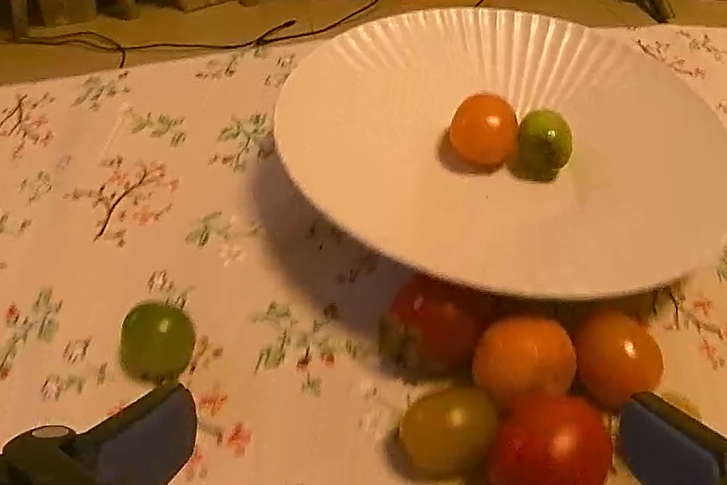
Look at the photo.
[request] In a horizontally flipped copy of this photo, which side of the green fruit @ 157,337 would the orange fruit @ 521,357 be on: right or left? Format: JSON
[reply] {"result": "left"}
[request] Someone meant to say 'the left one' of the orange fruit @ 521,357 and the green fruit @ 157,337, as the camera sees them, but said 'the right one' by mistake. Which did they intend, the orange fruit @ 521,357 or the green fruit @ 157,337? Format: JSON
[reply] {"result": "the green fruit"}
